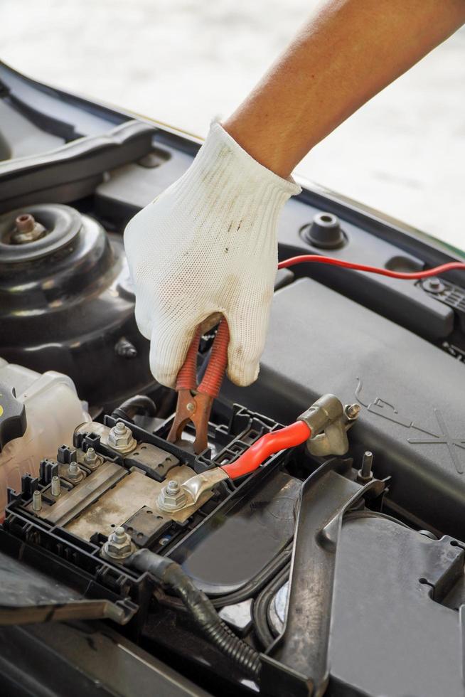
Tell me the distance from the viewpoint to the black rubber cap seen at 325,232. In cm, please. Roughly 113.5 cm.
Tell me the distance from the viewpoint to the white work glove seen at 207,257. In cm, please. Roughly 91.3 cm.
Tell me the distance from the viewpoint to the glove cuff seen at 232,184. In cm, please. Roughly 89.7 cm.
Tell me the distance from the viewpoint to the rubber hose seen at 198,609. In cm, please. Roughly 75.6 cm.
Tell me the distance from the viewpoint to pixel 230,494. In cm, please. Roughly 84.4 cm.
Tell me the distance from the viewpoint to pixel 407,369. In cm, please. Roughly 99.0 cm.
